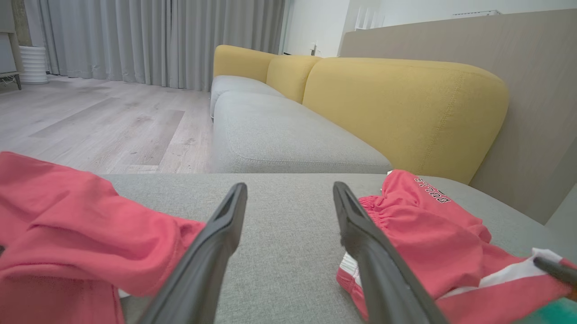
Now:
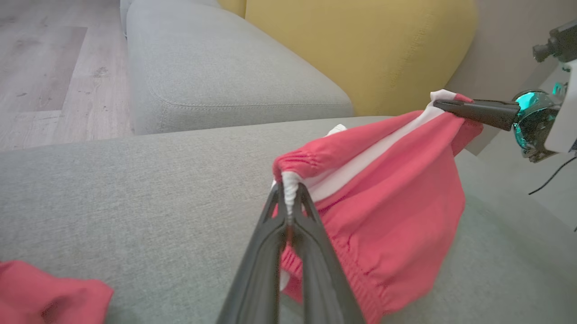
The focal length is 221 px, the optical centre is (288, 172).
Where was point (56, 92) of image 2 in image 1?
[157, 153]
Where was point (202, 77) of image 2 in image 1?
[266, 141]
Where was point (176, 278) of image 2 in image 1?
[243, 243]
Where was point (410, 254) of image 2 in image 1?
[409, 241]
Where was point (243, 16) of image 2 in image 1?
[301, 102]
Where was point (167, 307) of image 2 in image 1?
[236, 255]
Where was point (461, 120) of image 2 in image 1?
moved
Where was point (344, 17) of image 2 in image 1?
[382, 98]
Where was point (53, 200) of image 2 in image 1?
[175, 195]
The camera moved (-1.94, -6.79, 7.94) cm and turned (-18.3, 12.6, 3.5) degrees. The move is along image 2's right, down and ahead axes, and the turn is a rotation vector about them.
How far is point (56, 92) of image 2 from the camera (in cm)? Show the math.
Same point in image 1: (157, 153)
Lens distortion: too large to triangulate
Estimated depth ~ 85.8 cm
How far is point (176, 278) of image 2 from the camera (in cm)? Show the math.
Same point in image 1: (243, 243)
Lens distortion: small
Without the rotation = (243, 243) rotated by (18.3, -12.6, -3.5) degrees = (195, 176)
Shift in y = 176 - 278 = -102 px
Pixels from centre = 176 - 172 = 4 px
Depth = (focal length * move down - pixels from centre * move ahead) / shift = (221 * (-6.79) - 4 * 7.94) / (-102) = (-1500.59 - 31.76) / (-102) = -1532.35 / (-102) = 15.0 cm
